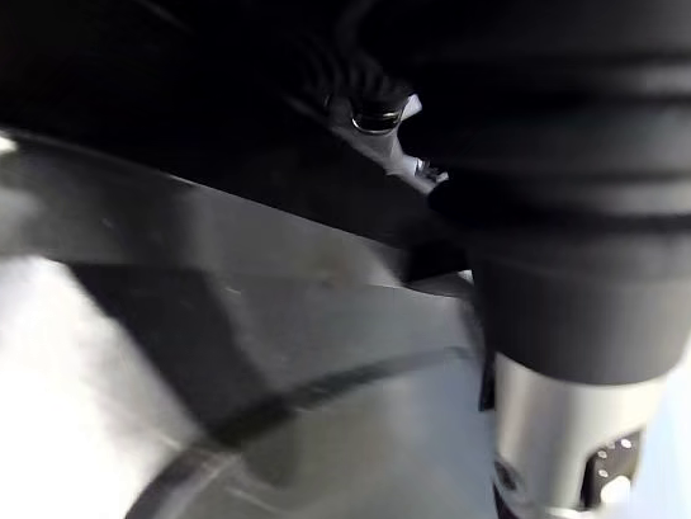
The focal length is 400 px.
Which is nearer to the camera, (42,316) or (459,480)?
(42,316)

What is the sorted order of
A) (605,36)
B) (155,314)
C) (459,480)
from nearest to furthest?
(605,36) < (155,314) < (459,480)

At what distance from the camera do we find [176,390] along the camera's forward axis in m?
0.07

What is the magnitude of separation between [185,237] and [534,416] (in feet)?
0.23

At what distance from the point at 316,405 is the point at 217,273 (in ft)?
0.13

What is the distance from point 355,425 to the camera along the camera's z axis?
102 mm

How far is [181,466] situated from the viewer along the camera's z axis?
7.2cm

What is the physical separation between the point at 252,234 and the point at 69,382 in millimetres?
40

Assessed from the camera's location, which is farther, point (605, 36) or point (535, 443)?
point (535, 443)

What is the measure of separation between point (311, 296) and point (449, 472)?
3.35 inches

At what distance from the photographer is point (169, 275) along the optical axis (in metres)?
0.07

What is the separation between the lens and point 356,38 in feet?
0.22

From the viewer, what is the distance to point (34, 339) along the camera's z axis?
0.183 feet

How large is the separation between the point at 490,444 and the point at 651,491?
0.165 feet

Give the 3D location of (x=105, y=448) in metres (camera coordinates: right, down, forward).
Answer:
(-0.038, 0.030, 0.059)

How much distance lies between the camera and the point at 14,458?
51 mm

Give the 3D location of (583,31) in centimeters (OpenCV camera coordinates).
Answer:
(2.6, -2.5, 4.7)

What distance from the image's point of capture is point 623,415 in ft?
0.21

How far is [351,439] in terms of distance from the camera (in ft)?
0.33

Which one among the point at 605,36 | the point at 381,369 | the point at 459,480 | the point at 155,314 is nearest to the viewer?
the point at 605,36

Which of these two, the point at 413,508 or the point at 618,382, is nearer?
the point at 618,382

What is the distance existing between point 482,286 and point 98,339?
2.51 inches

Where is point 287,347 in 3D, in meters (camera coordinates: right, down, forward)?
(-0.013, 0.020, 0.087)
